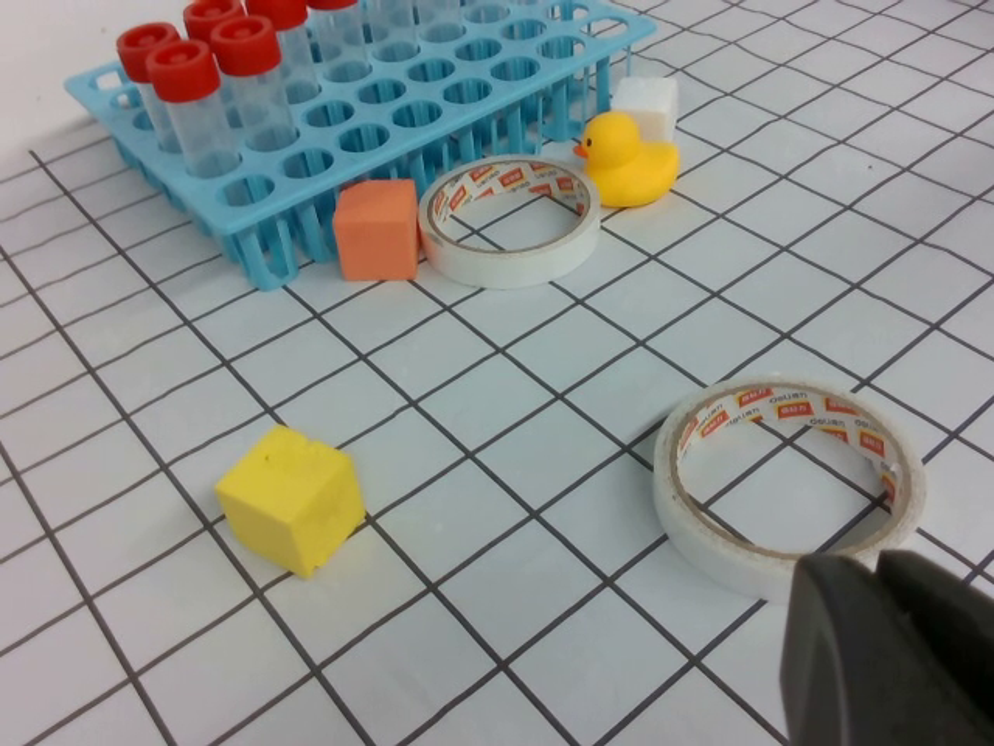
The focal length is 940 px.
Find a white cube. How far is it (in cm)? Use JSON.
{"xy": [646, 100], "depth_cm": 51.2}
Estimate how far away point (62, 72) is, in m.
0.582
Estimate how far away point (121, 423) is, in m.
0.401
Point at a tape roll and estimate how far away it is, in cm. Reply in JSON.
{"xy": [516, 268], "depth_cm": 44.5}
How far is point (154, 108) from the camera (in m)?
0.449
